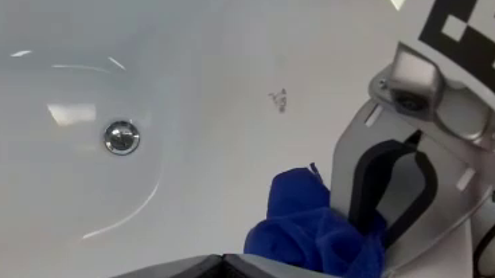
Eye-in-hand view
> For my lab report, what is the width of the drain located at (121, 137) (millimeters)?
My estimate is 71 millimeters.
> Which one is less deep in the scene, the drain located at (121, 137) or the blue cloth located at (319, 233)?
The nearer one is the blue cloth.
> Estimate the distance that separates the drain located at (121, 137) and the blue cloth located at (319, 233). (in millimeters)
That's roughly 359 millimeters.
